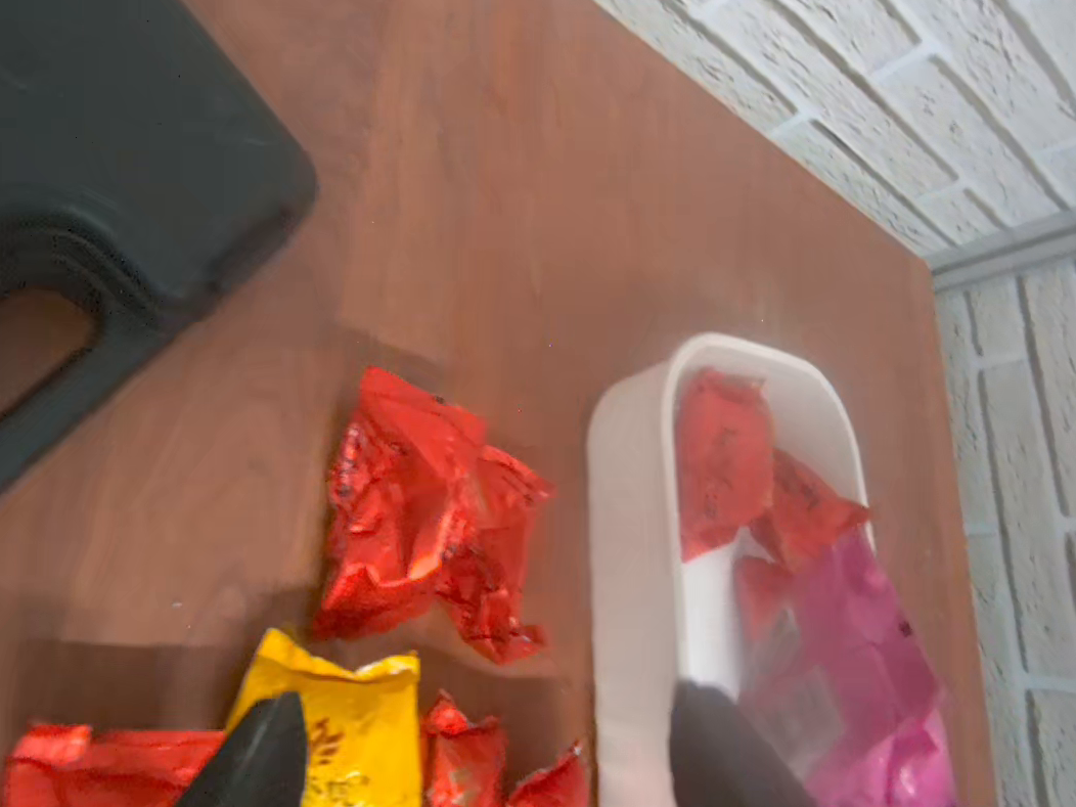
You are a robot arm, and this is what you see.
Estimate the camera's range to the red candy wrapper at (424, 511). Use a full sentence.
The red candy wrapper at (424, 511) sits 25.8 centimeters from the camera.
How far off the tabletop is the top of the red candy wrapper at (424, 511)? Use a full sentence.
Measured up from the tabletop, the highest point of the red candy wrapper at (424, 511) is at 3.9 centimeters.
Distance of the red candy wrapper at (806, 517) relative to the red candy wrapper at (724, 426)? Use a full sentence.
The direct distance between the red candy wrapper at (724, 426) and the red candy wrapper at (806, 517) works out to 6.9 centimeters.
